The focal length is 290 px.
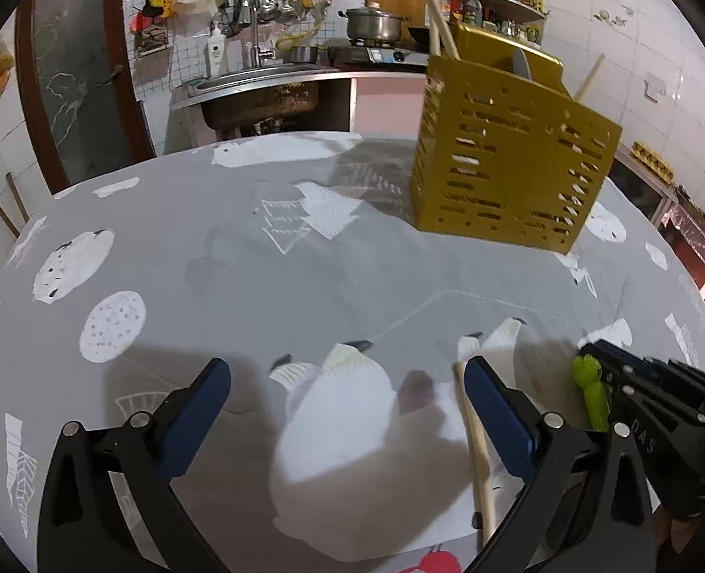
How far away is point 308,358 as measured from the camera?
0.141 m

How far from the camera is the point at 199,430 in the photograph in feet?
0.252

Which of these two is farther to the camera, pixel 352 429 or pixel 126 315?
pixel 126 315

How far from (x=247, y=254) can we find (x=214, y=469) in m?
0.135

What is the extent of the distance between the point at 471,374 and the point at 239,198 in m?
0.221

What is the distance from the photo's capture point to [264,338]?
0.146 meters

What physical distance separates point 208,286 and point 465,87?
200 millimetres

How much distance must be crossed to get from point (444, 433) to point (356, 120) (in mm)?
1119

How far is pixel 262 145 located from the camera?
0.296 metres

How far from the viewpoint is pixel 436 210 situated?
197 millimetres

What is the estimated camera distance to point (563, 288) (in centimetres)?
17.7

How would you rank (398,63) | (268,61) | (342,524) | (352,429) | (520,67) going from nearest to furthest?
(342,524) < (352,429) < (520,67) < (398,63) < (268,61)

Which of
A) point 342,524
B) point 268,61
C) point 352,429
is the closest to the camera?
point 342,524

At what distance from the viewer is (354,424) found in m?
0.120

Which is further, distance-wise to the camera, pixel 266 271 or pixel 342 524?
pixel 266 271

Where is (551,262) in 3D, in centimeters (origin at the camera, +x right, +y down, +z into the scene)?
(16.5, -1.9, 19.5)

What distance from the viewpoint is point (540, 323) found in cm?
15.7

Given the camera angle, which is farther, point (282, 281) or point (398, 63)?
point (398, 63)

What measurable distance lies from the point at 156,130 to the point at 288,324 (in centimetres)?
143.9

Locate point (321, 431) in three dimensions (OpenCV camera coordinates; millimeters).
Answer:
(-14, 65, 117)

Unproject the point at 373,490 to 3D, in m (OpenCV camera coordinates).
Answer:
(0.009, 0.087, 0.100)

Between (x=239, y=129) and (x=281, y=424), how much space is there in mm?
1006

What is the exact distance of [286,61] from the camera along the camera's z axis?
103.4 centimetres
